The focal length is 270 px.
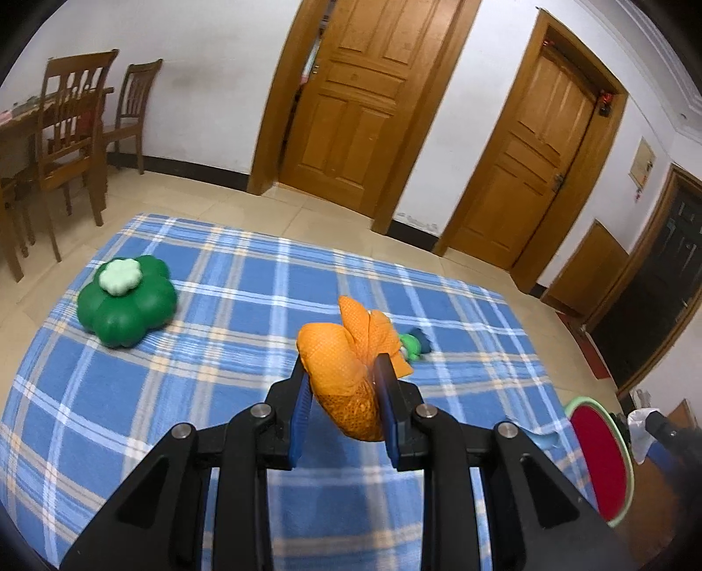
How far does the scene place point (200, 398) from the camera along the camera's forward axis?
14.9 centimetres

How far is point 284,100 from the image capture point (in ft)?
4.416

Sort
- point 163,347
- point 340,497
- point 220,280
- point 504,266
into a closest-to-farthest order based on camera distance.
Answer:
point 340,497 < point 163,347 < point 220,280 < point 504,266

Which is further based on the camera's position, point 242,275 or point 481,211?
point 481,211

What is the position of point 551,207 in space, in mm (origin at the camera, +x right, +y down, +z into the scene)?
(1676, -679, 1677)

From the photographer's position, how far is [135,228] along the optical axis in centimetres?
24.7

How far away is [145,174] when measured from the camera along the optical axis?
151.2cm

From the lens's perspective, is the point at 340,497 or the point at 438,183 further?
the point at 438,183

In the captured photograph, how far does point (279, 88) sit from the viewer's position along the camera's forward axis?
1.236m

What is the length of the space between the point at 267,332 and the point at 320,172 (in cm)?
185.2

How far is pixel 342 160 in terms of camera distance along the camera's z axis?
1.743 meters

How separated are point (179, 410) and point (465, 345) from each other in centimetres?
27.4

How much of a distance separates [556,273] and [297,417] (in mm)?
2464

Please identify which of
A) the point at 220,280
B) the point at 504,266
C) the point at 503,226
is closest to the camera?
the point at 220,280

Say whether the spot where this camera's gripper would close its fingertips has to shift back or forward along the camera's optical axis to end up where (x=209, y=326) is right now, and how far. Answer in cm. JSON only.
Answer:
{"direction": "forward", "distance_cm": 6.4}

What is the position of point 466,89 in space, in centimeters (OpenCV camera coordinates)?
(68.3, -115.9, 112.1)

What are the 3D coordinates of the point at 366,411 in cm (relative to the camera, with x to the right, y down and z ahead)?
(0.7, 4.6, 9.5)

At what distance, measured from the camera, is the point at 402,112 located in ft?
4.707

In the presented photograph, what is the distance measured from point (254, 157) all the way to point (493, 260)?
2.024 meters

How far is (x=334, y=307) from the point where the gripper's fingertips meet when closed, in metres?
0.129

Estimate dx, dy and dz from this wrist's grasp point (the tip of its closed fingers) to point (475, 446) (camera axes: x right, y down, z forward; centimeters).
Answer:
(3.7, 1.0, -6.8)

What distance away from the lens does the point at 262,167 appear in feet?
5.165

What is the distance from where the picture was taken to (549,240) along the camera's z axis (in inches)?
66.15

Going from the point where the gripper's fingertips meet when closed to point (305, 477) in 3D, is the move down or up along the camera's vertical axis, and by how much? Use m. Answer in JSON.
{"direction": "down", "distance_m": 0.078}

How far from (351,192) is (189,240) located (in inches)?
68.00

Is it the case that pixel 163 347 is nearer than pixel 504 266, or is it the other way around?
pixel 163 347

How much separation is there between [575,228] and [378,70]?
1.848 metres
